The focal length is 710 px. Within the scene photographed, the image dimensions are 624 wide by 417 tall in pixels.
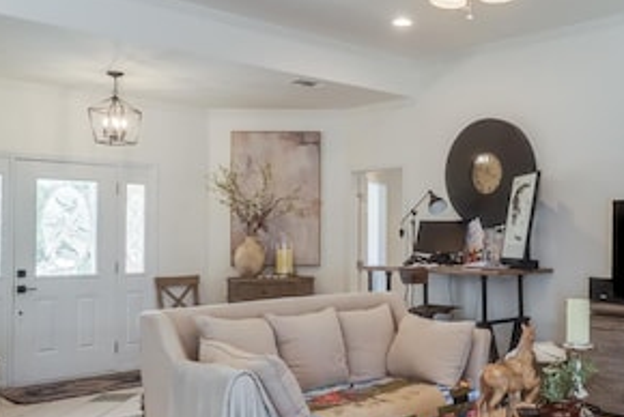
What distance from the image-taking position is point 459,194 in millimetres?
6129

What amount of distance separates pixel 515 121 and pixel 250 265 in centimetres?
301

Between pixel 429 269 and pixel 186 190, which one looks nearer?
pixel 429 269

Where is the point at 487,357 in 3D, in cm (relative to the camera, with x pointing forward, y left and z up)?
(416, -107, -91)

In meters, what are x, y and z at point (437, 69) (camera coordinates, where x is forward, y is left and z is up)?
(6.44, -1.16, 1.26)

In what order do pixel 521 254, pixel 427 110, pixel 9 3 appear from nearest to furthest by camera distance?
pixel 9 3
pixel 521 254
pixel 427 110

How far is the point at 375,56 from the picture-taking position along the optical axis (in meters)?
6.25

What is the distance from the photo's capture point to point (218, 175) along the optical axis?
761 centimetres

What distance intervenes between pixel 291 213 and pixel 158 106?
165 centimetres

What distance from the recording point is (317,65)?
5.88 metres

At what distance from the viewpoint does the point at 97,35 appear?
191 inches

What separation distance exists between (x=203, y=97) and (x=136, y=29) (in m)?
1.94

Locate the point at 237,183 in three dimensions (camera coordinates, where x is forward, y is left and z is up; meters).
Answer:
(7.59, 0.72, 0.25)

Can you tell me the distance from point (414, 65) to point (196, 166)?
8.19 feet

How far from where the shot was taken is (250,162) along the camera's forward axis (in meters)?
7.59

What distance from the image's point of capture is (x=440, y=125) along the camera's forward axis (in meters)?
6.39

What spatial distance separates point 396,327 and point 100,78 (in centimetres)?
335

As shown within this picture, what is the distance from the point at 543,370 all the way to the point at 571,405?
189 mm

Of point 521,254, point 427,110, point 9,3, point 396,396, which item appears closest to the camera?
point 396,396

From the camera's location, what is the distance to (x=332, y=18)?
209 inches

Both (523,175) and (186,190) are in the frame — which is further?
(186,190)

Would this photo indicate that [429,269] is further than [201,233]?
No

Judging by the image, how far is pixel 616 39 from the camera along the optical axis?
197 inches
